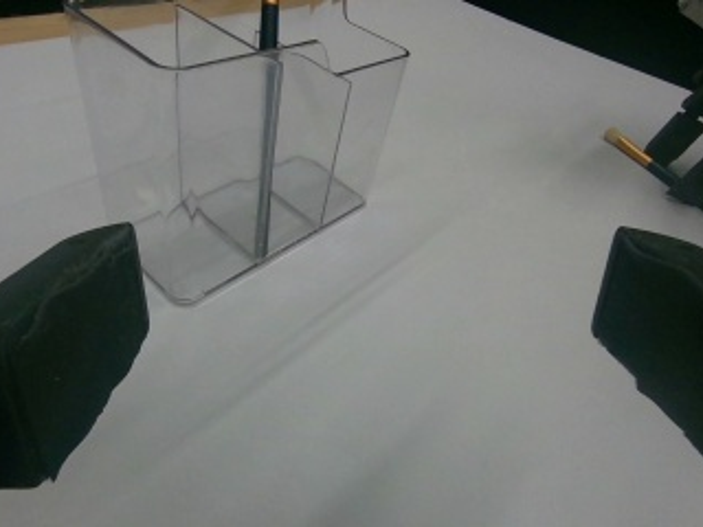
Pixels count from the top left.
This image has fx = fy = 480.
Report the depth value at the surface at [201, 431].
Somewhere near 16.5 centimetres.
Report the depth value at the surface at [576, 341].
Somewhere near 23.3 centimetres.
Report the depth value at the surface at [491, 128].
Somewhere near 38.6 centimetres.
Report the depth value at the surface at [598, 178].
Somewhere near 35.7 centimetres.
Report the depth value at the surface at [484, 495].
Somewhere near 16.9 centimetres.
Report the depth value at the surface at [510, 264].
Somewhere near 26.5 centimetres.
